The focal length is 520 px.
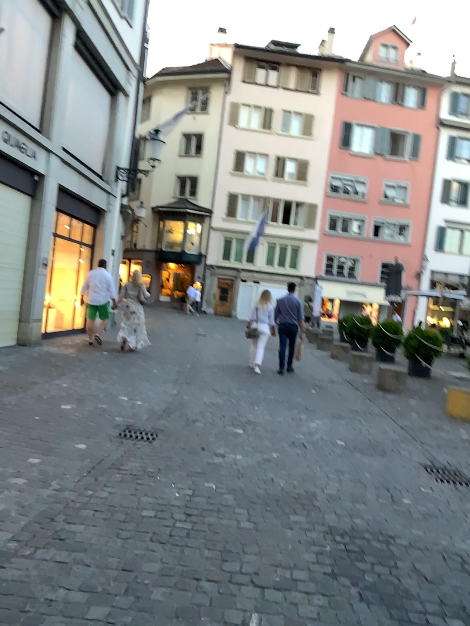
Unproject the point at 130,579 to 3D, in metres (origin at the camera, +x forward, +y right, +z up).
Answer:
(2.43, -0.49, -1.28)

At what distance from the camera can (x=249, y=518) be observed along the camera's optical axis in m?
3.23

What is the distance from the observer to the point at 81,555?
2598 mm

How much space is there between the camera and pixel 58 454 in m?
4.06

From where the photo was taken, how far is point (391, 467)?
15.9 ft

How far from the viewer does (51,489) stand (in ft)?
11.1

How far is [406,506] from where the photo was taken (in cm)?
386

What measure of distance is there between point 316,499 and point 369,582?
1.09 meters

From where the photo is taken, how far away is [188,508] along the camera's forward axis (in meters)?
3.28

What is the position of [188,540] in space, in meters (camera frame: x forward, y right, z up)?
(2.85, -0.25, -1.29)

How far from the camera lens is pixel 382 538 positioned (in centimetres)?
320

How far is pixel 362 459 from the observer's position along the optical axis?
16.1 ft

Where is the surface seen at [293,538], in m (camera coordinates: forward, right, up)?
(3.03, 0.35, -1.35)

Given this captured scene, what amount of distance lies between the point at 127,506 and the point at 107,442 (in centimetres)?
136
